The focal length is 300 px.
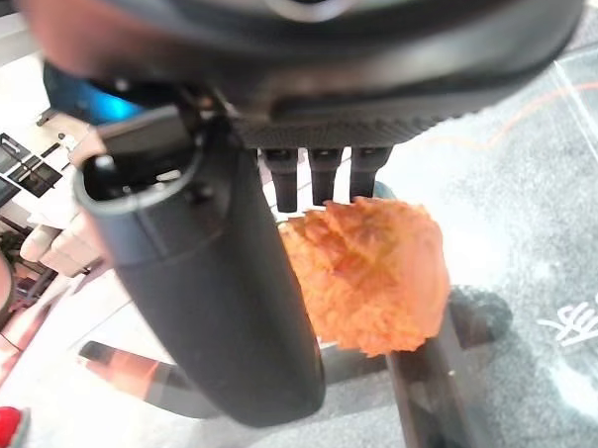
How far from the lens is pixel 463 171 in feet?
0.744

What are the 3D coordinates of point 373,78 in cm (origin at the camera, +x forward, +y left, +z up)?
(4.8, -1.2, 2.3)

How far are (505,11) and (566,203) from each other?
0.172m

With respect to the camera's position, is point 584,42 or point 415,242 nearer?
point 415,242

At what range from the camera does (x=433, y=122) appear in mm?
61

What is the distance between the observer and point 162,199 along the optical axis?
4.4 cm

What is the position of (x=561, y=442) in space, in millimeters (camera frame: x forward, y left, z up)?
(106, -97, -80)

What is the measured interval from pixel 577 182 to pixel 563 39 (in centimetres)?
16.5

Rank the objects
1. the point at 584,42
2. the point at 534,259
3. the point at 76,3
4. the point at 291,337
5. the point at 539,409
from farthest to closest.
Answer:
the point at 584,42
the point at 534,259
the point at 539,409
the point at 291,337
the point at 76,3

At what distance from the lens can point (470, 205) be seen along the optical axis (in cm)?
20.4

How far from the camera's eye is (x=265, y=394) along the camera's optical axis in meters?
0.069

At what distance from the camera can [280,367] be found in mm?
67

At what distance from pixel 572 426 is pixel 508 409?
0.021m

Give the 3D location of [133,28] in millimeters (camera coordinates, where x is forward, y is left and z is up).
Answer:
(40, 22, 26)

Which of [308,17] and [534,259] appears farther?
[534,259]

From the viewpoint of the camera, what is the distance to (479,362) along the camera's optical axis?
13.9cm

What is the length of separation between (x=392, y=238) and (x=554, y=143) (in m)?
0.152

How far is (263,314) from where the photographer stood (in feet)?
0.194

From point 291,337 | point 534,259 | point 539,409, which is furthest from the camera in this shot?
point 534,259

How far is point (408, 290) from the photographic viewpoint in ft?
0.403

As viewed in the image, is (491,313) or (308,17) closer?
(308,17)

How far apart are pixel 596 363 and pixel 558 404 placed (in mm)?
23

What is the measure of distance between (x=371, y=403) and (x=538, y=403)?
79mm
